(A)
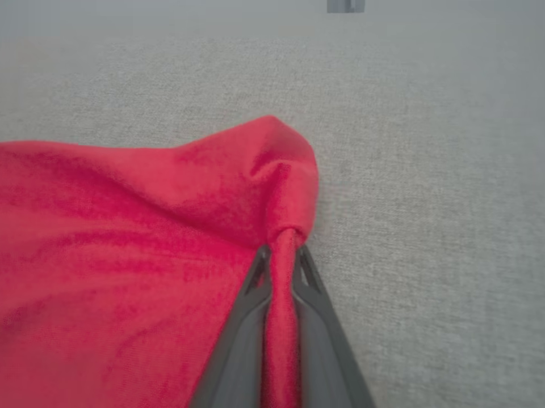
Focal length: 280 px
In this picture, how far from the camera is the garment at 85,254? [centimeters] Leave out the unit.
11.3
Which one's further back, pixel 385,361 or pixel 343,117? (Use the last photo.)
pixel 343,117
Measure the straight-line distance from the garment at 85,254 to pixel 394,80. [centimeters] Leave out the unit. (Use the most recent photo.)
19.3
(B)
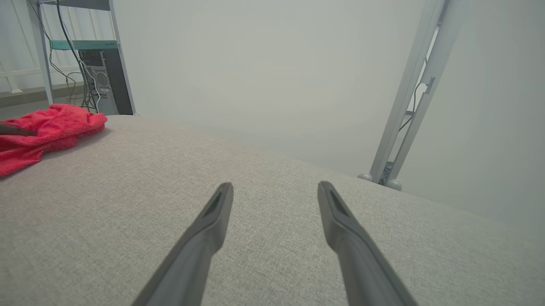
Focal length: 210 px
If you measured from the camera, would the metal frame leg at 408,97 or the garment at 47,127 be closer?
garment
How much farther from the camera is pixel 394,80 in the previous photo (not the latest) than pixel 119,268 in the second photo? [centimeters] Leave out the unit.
3.2
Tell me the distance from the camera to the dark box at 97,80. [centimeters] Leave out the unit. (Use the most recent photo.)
120.1
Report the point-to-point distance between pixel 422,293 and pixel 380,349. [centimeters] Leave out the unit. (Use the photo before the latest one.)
2.5
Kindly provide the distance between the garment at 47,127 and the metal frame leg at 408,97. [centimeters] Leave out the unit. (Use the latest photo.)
65.5
